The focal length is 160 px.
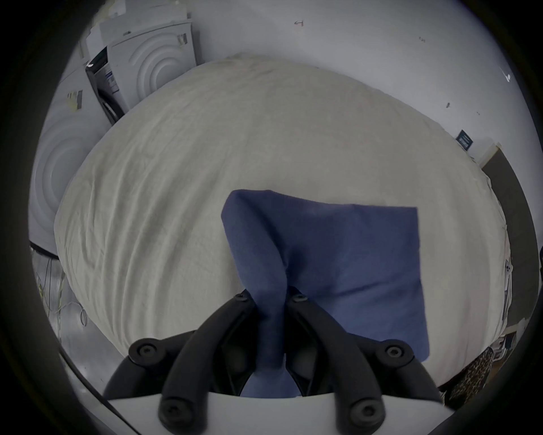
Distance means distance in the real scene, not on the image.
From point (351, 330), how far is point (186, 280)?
0.185 meters

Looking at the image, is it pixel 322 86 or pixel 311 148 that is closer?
pixel 311 148

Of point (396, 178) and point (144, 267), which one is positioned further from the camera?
point (396, 178)

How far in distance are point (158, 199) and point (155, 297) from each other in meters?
0.127

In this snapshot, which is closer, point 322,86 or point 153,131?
point 153,131

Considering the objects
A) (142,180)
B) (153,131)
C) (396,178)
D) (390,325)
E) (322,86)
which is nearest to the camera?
(390,325)

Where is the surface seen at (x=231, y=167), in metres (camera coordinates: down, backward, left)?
(-0.069, -0.208, 0.055)

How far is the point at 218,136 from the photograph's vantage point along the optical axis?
23.5cm

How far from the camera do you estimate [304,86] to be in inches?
14.04

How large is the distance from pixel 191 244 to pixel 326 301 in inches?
6.26

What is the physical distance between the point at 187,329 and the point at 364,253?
8.21 inches

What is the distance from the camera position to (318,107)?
0.295 m

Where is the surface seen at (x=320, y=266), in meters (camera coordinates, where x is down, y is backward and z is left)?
(0.049, -0.154, -0.050)

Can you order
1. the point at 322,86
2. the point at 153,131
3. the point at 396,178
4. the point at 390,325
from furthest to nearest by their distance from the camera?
the point at 322,86
the point at 153,131
the point at 396,178
the point at 390,325

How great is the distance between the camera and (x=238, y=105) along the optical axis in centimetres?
28.3

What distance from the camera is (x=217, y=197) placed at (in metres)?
0.186

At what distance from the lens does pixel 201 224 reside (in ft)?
0.559

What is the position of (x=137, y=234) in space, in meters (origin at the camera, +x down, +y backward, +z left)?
(0.021, -0.161, 0.177)

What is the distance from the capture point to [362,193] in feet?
0.658

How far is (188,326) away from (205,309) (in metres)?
0.030

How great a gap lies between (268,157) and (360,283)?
20.0 centimetres

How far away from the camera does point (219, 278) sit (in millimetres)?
150

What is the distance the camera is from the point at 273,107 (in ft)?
0.923
